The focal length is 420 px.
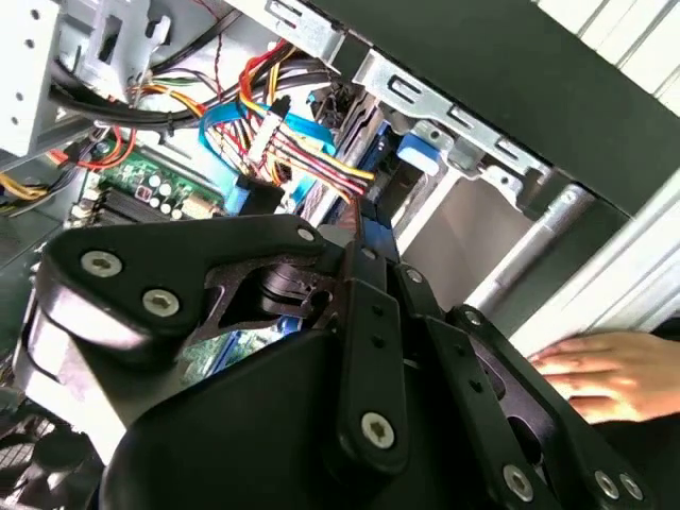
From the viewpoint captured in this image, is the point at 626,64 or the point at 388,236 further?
the point at 626,64

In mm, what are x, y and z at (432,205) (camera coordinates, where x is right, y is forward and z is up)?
(41, 183, 21)

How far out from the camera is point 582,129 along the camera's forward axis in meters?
0.147

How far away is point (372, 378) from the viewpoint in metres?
0.074

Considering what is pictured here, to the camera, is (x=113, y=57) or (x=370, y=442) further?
(x=113, y=57)

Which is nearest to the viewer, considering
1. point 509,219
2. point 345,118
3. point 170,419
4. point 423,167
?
point 170,419

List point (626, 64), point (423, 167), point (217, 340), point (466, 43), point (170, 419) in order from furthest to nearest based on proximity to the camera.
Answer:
point (217, 340) > point (626, 64) > point (423, 167) > point (466, 43) > point (170, 419)

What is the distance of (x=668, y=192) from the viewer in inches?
13.45

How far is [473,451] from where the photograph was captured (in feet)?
0.230

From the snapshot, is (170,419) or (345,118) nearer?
(170,419)

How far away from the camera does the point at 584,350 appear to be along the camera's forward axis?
1.292 feet

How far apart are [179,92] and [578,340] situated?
0.402 meters

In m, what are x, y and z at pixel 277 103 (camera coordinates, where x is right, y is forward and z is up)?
(-0.022, 0.151, 0.054)

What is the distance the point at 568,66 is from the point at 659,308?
36.6 cm

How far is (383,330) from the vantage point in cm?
8.8

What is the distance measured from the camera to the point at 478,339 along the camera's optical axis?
0.369ft

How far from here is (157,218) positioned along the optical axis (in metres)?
0.328

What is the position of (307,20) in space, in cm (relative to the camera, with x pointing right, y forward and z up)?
(-1.0, 13.5, 7.5)

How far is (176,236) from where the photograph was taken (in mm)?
86

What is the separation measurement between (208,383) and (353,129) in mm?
181

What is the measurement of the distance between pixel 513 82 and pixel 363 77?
0.050m

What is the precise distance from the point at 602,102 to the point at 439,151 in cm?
5.8

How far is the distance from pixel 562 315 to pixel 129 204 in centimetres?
39.9
